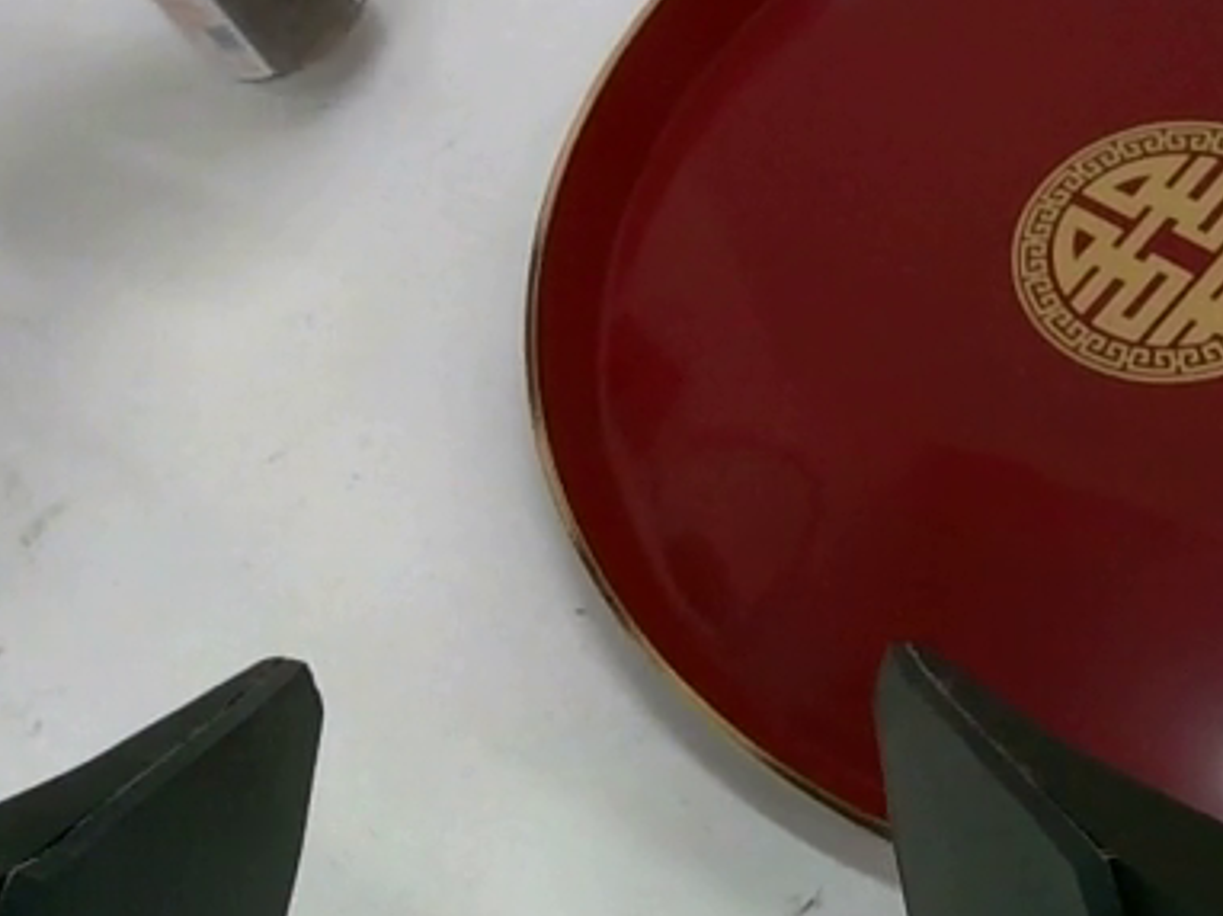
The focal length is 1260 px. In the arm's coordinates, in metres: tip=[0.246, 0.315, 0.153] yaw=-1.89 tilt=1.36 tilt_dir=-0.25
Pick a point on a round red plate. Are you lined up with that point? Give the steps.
Round red plate: at (1102, 283)
Going straight down, the gripper lands at: (834, 887)
Offset right in the image ≈ 0.076 m
Offset up in the image ≈ 0.128 m
Image right, in the arm's axes = (cos(yaw), sin(yaw)) = (cos(-1.89), sin(-1.89)) = (-0.314, -0.949)
Image up, in the arm's axes = (-sin(yaw), cos(yaw)) = (0.949, -0.314)
Move = offset right · image right + offset up · image up = 0.076 · (-0.314, -0.949) + 0.128 · (0.949, -0.314) = (0.098, -0.112) m
Goal = tip + move = (0.246, 0.315) + (0.098, -0.112) = (0.344, 0.203) m
Distance to move = √(0.098² + (-0.112)²) = 0.149 m
Lined up (within 0.02 m)? 0.149 ≥ 0.02, so no
